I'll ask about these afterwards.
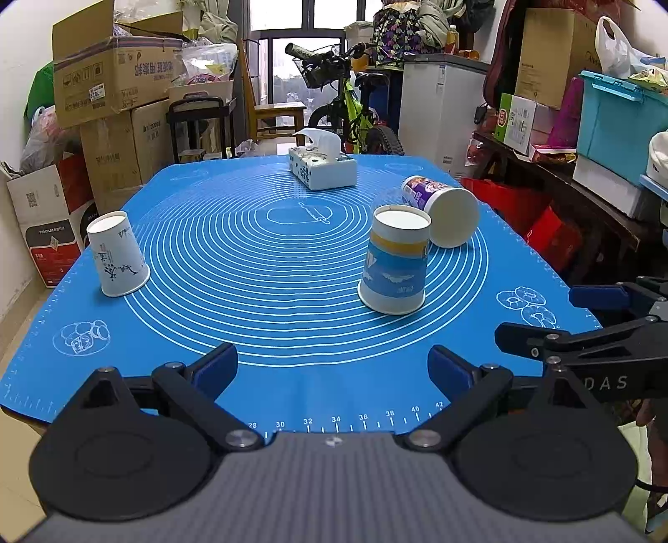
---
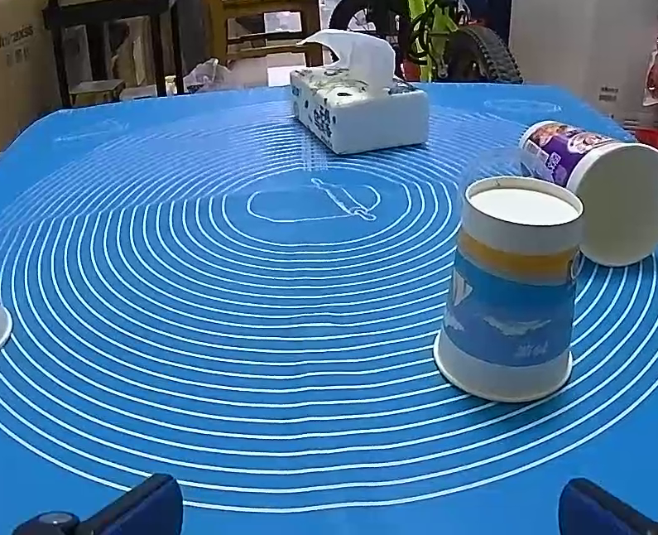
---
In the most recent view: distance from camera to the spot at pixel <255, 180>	19.1 inches.
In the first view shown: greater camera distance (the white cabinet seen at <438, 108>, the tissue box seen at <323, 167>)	The white cabinet.
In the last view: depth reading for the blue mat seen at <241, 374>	11.4 inches.
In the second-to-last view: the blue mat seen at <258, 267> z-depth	13.3 inches.
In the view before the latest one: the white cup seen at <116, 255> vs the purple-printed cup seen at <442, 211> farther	The purple-printed cup.
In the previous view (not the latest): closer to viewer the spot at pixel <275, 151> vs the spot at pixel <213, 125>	The spot at pixel <213, 125>.
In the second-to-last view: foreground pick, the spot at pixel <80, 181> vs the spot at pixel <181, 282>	The spot at pixel <181, 282>.
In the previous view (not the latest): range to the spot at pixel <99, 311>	10.4 inches.
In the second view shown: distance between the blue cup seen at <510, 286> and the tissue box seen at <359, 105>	11.9 inches.
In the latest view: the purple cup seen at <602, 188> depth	13.3 inches.
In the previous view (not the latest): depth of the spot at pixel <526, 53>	31.5 inches.
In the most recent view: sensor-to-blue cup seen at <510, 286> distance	9.6 inches.
